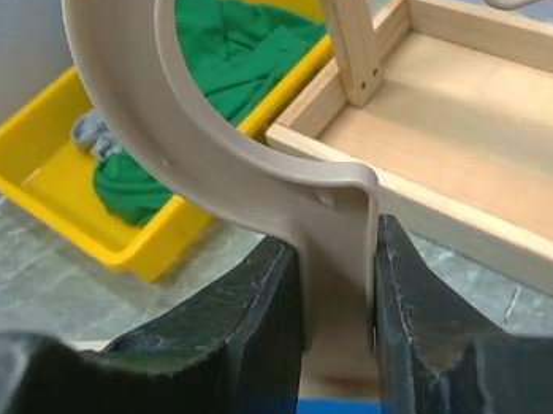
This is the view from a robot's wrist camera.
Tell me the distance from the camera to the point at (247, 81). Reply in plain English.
I'd estimate 612 millimeters.
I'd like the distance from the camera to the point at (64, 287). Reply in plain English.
The point at (64, 287) sits about 601 millimeters away.
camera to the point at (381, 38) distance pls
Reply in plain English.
Around 625 millimeters.
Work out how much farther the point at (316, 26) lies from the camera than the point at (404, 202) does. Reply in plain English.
Estimated 195 millimeters.
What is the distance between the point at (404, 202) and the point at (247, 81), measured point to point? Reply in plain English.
roughly 211 millimeters
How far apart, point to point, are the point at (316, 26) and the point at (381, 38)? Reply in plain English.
Around 96 millimeters, point to point.
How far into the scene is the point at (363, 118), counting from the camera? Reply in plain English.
The camera is 611 millimeters from the point at (363, 118).
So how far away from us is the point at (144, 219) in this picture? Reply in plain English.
About 604 millimeters from the camera.
